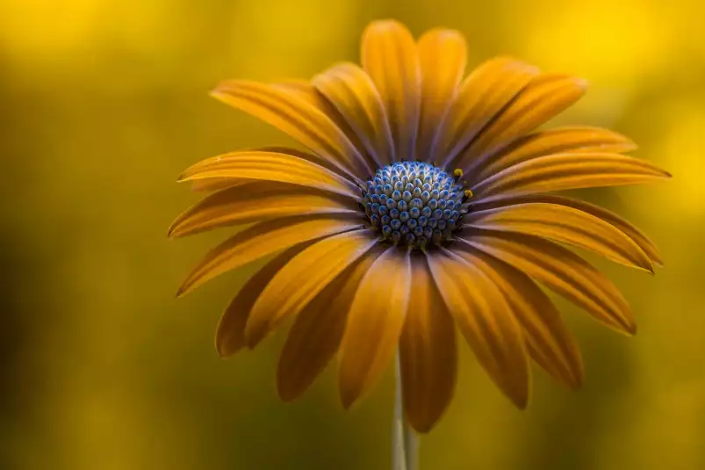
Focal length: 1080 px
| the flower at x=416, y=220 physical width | 0.06m. |
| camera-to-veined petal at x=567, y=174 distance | 0.14m. |
